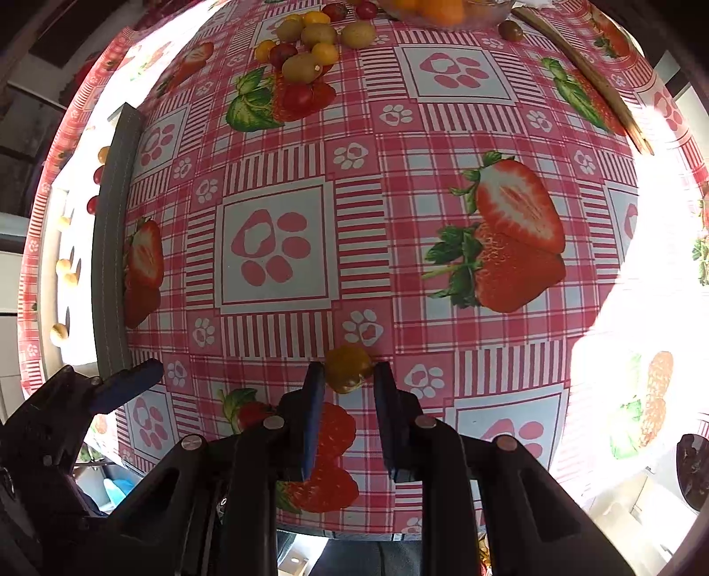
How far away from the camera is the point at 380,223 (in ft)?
0.438

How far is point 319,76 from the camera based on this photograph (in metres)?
0.144

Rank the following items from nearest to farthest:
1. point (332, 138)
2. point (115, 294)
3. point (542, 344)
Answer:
1. point (542, 344)
2. point (332, 138)
3. point (115, 294)

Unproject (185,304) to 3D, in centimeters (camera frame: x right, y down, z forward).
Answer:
(-10.5, 0.1, 15.5)

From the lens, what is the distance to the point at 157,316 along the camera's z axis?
16.0cm

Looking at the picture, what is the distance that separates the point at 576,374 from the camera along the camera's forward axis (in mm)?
110

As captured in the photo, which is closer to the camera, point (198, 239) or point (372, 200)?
point (372, 200)

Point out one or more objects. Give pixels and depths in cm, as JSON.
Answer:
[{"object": "worktop", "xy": [443, 132], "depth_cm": 12.9}]

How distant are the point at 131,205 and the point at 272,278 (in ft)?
0.558

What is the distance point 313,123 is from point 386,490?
22.2cm

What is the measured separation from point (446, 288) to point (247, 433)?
10.6 cm

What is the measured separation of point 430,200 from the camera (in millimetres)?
129

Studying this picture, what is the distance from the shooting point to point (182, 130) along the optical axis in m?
0.167

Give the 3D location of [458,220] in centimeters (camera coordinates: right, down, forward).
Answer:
(5.6, -4.2, 12.6)

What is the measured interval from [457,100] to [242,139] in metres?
0.144

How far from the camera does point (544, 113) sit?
0.114 meters

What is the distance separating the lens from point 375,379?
0.110m

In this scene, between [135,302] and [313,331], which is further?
[135,302]
